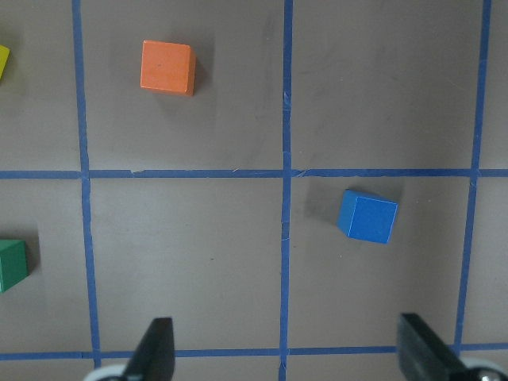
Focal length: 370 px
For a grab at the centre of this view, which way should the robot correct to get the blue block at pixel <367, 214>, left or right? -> right
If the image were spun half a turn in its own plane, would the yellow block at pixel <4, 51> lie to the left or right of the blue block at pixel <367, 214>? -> right
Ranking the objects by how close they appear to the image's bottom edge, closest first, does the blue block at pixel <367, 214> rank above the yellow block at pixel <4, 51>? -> yes
